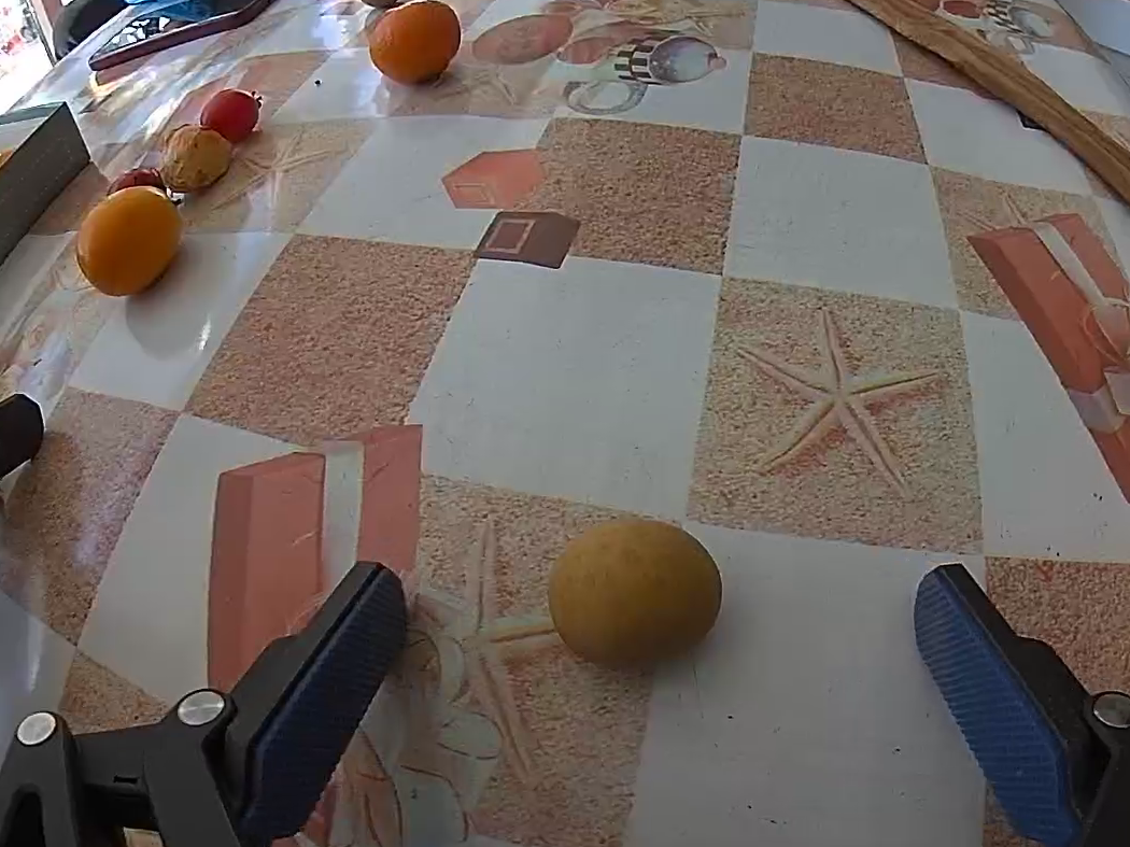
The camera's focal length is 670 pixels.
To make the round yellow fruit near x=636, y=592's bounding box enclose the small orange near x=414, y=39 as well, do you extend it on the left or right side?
Left.
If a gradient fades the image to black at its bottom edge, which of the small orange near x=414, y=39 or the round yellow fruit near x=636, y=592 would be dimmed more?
The round yellow fruit.
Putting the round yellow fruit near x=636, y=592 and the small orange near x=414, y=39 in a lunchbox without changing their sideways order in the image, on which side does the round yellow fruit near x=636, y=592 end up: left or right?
Right.
